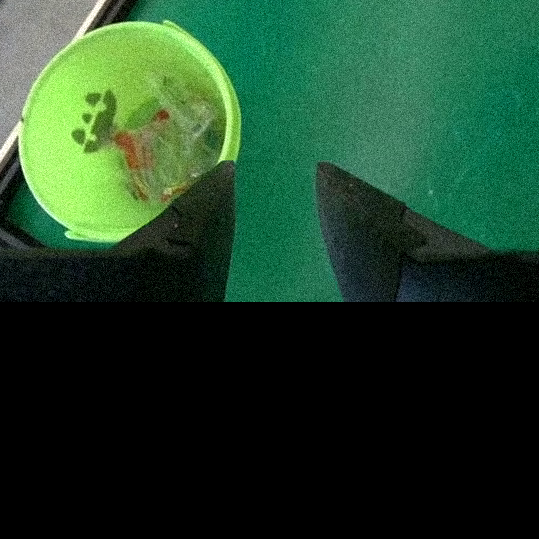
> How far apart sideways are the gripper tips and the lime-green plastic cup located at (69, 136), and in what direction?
left: 15 centimeters
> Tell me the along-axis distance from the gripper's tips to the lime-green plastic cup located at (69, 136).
16 centimeters
